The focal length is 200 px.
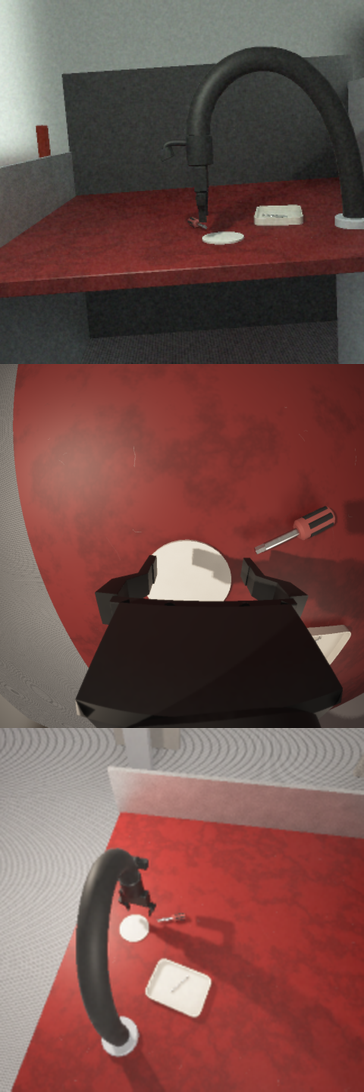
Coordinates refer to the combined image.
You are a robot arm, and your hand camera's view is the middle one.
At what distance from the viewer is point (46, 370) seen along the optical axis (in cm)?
12.3

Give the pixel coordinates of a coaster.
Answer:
[190,573]

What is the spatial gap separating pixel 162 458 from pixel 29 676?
2.658m

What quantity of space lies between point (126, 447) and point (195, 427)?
0.063 meters

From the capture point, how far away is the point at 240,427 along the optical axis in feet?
0.491

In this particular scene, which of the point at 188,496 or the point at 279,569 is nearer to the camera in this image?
the point at 188,496

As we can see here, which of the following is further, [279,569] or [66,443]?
[279,569]

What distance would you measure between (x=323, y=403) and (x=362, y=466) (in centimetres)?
8.6

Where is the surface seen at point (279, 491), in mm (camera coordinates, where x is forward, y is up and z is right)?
(167, 52, 91)

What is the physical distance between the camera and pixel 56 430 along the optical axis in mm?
151

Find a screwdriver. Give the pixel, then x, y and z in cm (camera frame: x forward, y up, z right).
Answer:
[303, 528], at (15.8, 1.6, 11.0)

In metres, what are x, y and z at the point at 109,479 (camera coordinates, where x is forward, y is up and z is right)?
(0.169, 0.061, -0.067)

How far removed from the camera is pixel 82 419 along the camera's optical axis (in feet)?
0.486

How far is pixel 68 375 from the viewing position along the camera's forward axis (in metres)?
0.129

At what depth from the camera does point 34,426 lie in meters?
0.148

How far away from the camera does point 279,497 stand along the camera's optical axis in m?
0.169

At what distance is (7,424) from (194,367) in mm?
1193

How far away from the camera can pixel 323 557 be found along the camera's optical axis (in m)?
0.189
